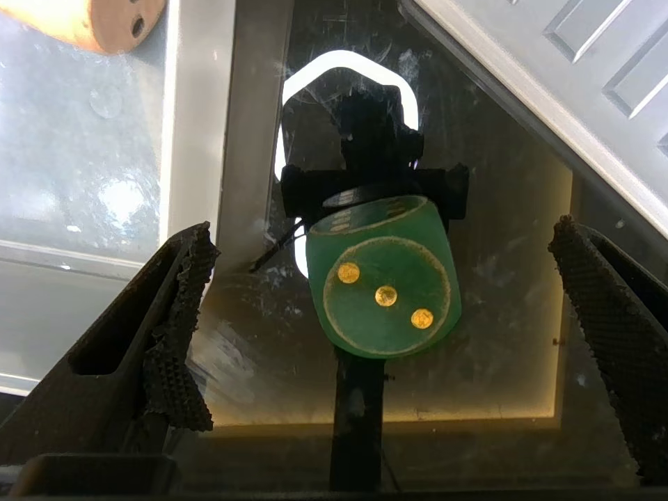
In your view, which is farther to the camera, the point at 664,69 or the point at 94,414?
the point at 664,69

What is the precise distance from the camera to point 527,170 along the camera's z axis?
7.15 inches

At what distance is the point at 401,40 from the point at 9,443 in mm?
166

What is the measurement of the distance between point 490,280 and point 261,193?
4.21 inches

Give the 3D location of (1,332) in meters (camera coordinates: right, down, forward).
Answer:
(-0.131, 0.032, 0.177)

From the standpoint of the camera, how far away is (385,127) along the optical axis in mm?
179

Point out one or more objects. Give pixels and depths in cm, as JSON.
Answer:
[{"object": "green die", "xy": [383, 296], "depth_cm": 14.8}]

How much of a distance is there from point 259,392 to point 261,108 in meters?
0.138

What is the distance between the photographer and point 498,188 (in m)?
0.184

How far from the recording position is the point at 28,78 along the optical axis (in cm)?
19.1

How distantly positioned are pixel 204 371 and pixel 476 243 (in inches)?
5.72

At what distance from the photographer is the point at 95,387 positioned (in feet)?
0.230

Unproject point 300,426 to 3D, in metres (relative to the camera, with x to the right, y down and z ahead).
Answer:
(-0.017, 0.091, 0.231)

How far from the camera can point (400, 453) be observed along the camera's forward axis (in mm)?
231

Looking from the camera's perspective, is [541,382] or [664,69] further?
[541,382]

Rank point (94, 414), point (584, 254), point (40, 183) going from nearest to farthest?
point (94, 414), point (584, 254), point (40, 183)

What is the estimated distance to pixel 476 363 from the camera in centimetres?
21.2

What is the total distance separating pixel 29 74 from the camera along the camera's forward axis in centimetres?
19.1
